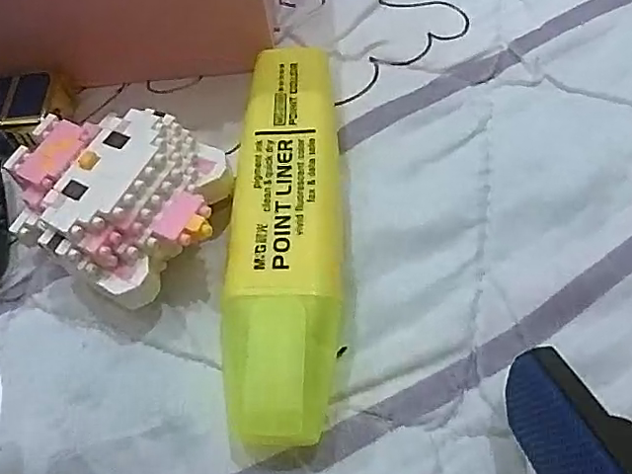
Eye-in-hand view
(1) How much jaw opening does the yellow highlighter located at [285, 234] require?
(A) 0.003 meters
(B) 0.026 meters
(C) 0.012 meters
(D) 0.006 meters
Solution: B
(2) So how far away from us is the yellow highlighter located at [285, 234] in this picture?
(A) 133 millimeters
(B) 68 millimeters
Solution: A
